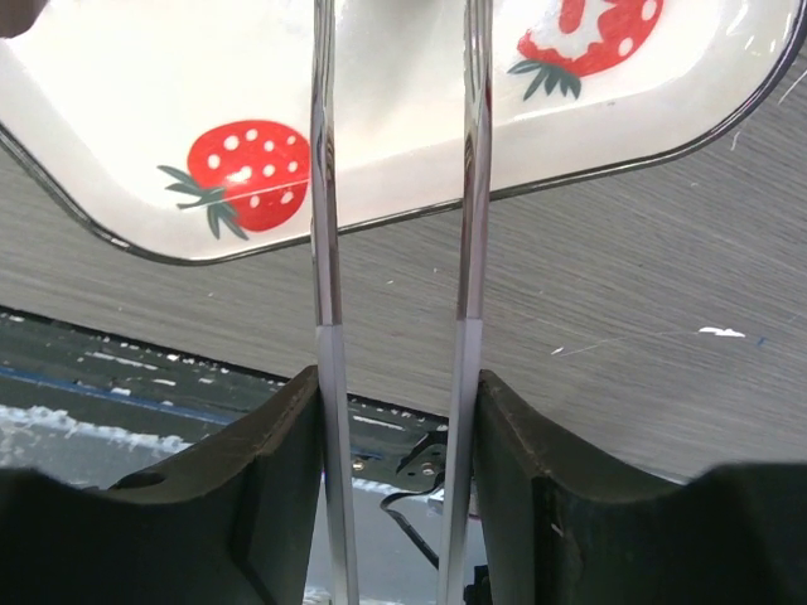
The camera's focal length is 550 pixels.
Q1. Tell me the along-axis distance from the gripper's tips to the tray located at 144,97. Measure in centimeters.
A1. Around 10.1 cm forward.

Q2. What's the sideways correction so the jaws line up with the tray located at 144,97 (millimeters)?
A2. Looks like 91 mm left.

